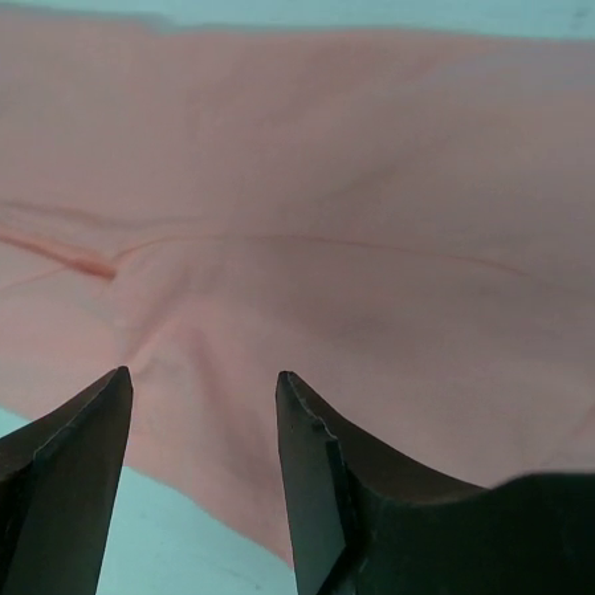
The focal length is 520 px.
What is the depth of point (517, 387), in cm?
20.2
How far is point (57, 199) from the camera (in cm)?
27.5
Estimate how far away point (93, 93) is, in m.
0.25
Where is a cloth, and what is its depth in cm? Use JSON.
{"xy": [399, 217], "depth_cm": 20.7}
